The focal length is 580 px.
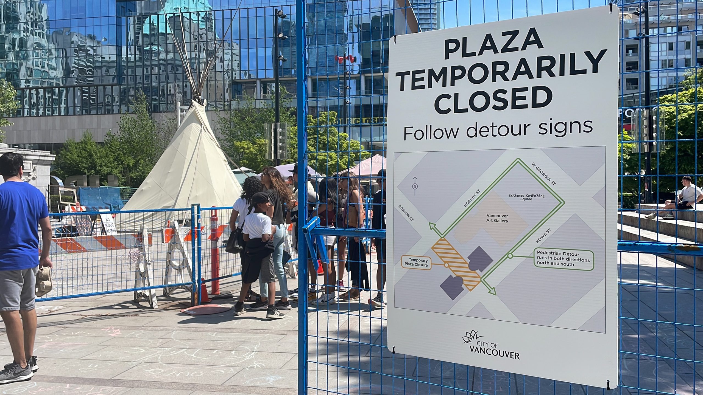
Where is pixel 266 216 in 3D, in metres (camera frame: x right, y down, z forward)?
(-1.01, 0.22, 6.90)

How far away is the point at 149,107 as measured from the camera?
215 feet

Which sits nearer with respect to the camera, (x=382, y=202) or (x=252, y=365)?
(x=382, y=202)

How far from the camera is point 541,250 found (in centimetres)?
256

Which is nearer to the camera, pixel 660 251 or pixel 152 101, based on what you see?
pixel 660 251

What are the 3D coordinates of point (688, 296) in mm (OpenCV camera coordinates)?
(4802, 1419, 8227)

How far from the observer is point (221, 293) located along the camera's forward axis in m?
8.56

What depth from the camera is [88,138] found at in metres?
53.8

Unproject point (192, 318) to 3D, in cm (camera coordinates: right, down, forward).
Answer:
(-193, 147, 703)

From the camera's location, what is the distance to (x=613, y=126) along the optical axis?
2.39 m

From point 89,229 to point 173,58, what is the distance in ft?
191

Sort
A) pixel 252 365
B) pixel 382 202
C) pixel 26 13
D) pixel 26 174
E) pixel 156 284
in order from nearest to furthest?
1. pixel 382 202
2. pixel 252 365
3. pixel 156 284
4. pixel 26 174
5. pixel 26 13

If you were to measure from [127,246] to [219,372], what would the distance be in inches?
134

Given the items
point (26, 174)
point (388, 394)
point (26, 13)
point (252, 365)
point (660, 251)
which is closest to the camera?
point (660, 251)

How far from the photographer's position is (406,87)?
288cm

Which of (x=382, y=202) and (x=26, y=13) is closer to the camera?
(x=382, y=202)

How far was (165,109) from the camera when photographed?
6594cm

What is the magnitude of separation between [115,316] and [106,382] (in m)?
2.79

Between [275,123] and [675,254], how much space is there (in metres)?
12.9

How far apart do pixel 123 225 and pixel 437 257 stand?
9.75 m

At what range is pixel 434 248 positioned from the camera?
2.82 metres

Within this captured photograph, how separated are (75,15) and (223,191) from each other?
55638 millimetres

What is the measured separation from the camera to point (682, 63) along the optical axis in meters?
3.14
